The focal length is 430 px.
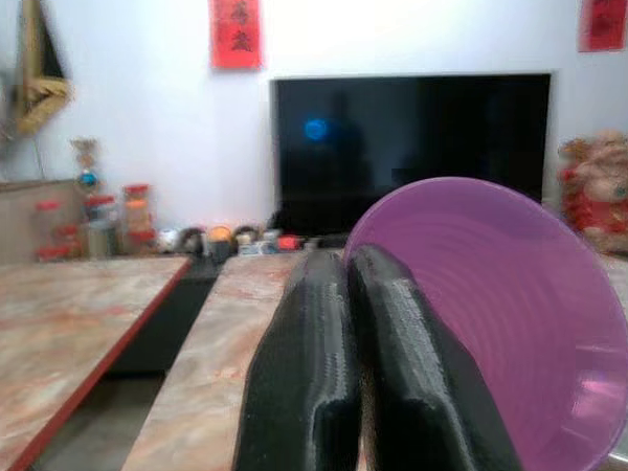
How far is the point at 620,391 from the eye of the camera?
0.104m

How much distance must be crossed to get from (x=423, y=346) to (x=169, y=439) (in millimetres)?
420

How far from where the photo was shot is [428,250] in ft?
0.454

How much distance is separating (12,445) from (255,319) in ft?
1.134

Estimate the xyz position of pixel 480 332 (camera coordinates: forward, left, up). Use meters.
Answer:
(0.138, -0.055, -0.032)

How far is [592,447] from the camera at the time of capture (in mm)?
97

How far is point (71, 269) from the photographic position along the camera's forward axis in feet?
3.326

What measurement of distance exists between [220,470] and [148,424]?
0.113 meters

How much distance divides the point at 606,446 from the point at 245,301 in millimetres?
698

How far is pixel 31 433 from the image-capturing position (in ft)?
1.400

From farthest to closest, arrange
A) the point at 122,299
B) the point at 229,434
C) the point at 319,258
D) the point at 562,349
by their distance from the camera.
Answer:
the point at 122,299 → the point at 229,434 → the point at 562,349 → the point at 319,258

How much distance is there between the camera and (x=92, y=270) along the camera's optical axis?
3.274ft

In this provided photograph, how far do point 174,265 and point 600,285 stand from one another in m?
1.004

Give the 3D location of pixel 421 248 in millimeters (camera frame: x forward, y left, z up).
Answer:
(138, -35, -4)

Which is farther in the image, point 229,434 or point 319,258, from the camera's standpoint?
point 229,434

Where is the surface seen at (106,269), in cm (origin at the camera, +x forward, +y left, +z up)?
(100.4, 50.0, -8.2)

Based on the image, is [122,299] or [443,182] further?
[122,299]

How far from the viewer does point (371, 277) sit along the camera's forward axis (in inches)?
3.10

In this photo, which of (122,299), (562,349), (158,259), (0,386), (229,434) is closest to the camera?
(562,349)

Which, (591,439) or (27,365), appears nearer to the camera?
(591,439)

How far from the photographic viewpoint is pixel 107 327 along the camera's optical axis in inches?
27.00

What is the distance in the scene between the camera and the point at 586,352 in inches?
4.59

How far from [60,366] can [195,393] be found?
0.713ft
